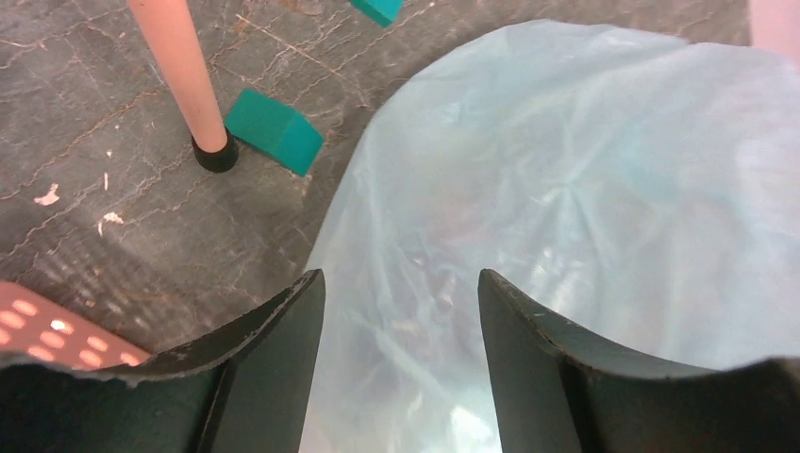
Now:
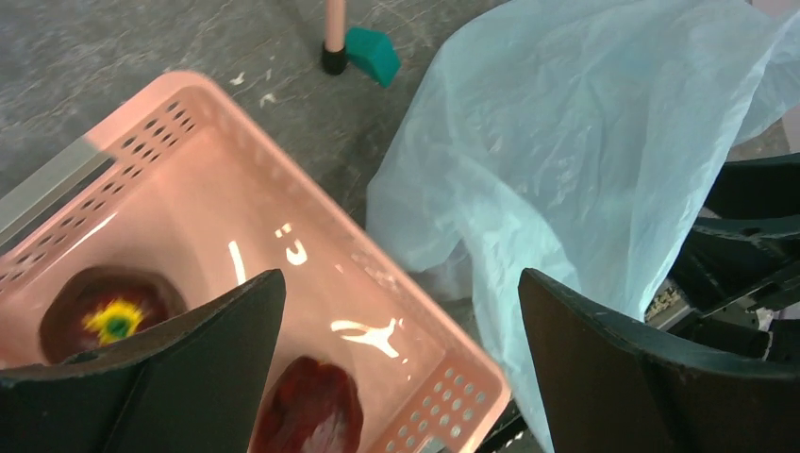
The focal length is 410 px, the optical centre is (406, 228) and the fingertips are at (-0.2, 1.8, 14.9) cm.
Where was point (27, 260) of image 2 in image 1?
out of view
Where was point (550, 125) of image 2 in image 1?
[520, 271]
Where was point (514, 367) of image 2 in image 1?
out of view
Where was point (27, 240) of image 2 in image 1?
out of view
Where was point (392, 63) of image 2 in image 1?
[309, 142]
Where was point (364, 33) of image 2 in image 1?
[262, 106]
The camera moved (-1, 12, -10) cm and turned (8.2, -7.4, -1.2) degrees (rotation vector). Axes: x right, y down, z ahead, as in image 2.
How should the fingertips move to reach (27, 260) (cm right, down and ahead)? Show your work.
Match in image 1: out of view, so can't triangulate
Depth ≈ 23.4 cm
Right of the camera ≈ -21.9 cm
Down from the camera ≈ 1.9 cm
Offset = (right, down, depth) − fingertips = (-21.9, 1.9, 23.4) − (-0.2, 1.8, 14.9) = (-21.7, 0.1, 8.5) cm
Between the fingers? no
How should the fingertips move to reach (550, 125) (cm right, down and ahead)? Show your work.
Match in image 1: (520, 271)
Lens distortion: small
Corrected for the turn = (520, 271) rotated by (-8.2, 7.4, 1.2) degrees = (582, 338)
Parallax in y = 338 − 125 = 213 px
Pixels from centre = 338 − 228 = 110 px
Depth = (focal length × move down − pixels from centre × move ahead) / parallax = (410 × 12 − 110 × (-10)) / 213 = (4920 − (-1100)) / 213 = 6020 / 213 = 28.3 cm
Right of the camera = (x − centre x) × depth / focal length = (550 − 406) × 28.3 / 410 = 9.9 cm
Down from the camera = (y − centre y) × depth / focal length = (125 − 228) × 28.3 / 410 = -7.1 cm
Offset = (right, down, depth) − fingertips = (9.9, -7.1, 28.3) − (-0.2, 1.8, 14.9) = (10.1, -8.9, 13.4) cm
Between the fingers? no
